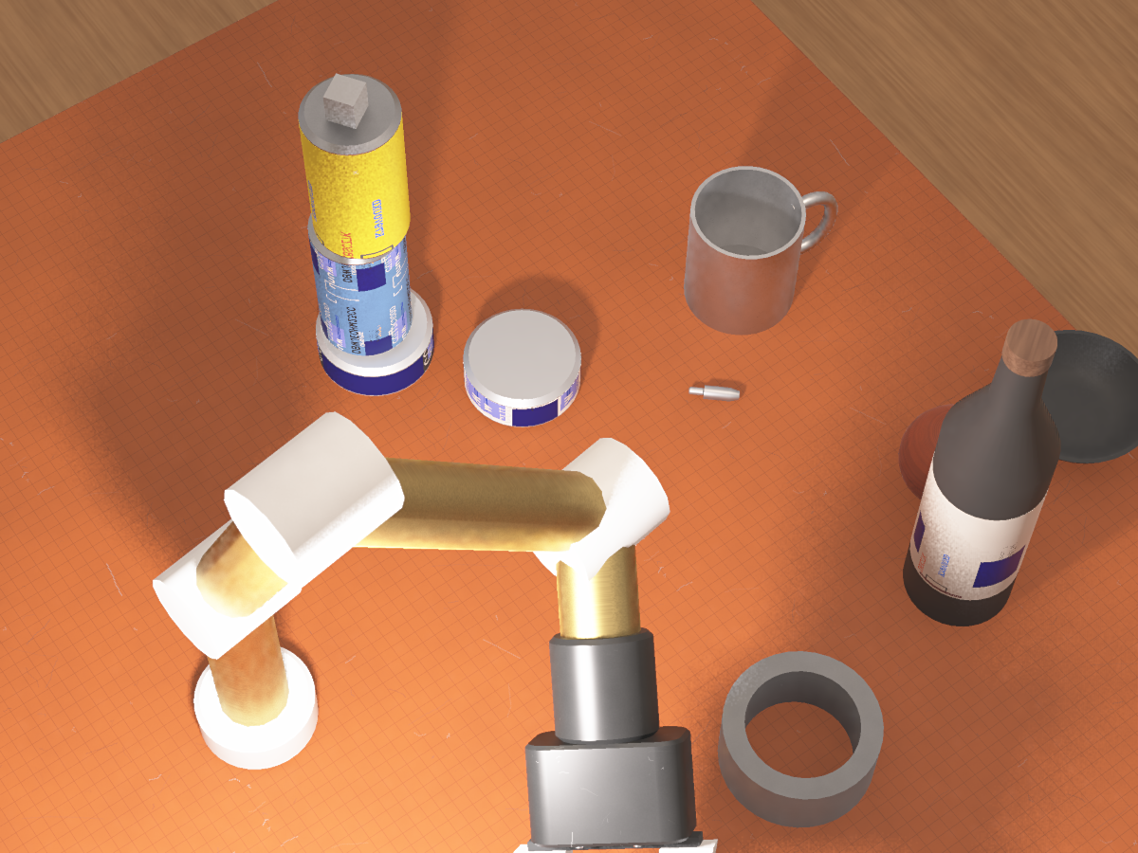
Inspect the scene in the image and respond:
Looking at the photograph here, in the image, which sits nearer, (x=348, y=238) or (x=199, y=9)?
(x=348, y=238)

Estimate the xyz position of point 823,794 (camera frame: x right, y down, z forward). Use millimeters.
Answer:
(163, 236, 1539)

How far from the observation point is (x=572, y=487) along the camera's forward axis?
1.342 meters

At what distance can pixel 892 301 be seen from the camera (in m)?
1.796

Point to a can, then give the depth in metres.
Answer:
(357,172), 1.534 metres

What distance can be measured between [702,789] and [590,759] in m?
0.240

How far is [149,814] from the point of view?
157.9cm

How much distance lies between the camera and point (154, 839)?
1.570 m

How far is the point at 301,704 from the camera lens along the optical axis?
1582 mm

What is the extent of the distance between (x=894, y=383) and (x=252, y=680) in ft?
1.759

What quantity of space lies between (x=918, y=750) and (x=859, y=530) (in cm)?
17.0

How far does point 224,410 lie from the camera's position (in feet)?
5.713

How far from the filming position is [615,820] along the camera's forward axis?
4.489 ft

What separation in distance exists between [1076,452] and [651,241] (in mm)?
356

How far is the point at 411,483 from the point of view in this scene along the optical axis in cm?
122.8

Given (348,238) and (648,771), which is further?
(348,238)

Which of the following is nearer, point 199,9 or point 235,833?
point 235,833

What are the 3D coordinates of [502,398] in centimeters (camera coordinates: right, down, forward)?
(-4.8, -2.0, 170.9)
